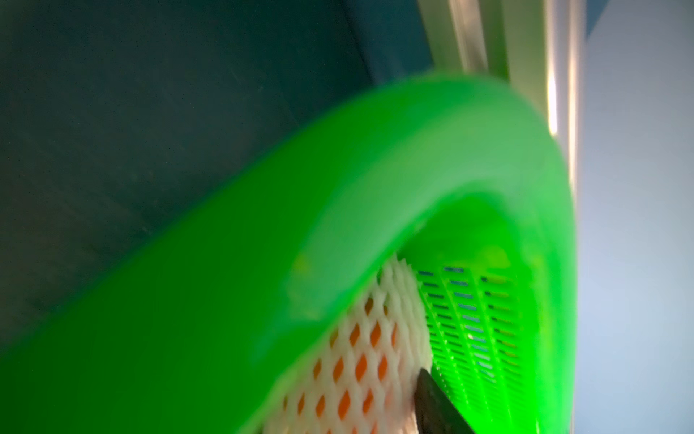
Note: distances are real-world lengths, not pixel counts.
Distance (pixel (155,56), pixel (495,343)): 15.9 centimetres
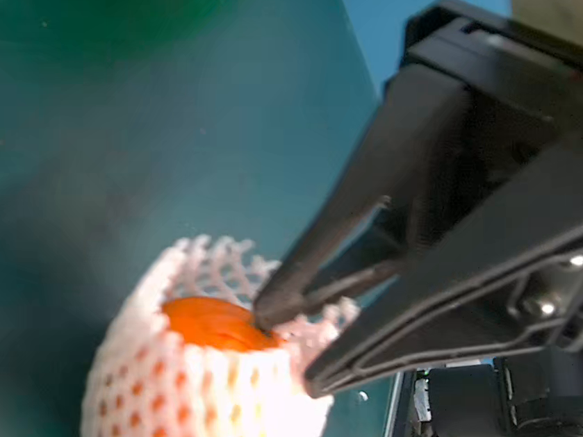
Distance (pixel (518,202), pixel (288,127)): 23.0 centimetres
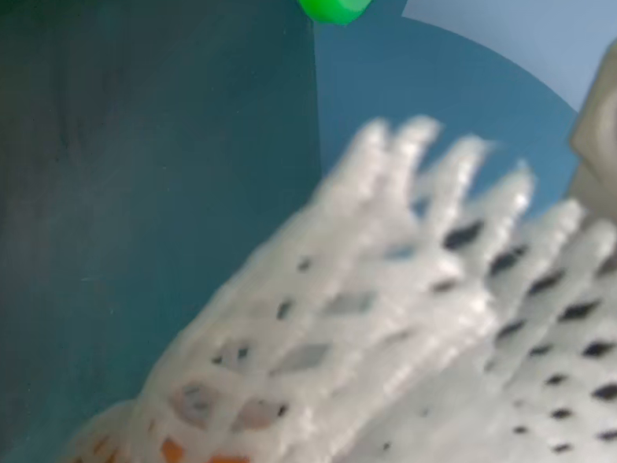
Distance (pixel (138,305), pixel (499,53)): 40.9 centimetres
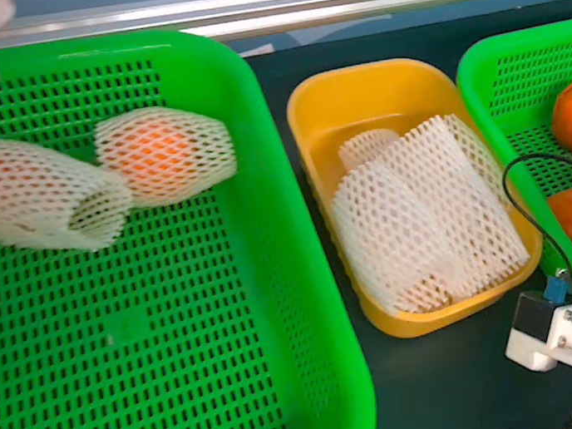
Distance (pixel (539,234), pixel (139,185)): 30.7 centimetres
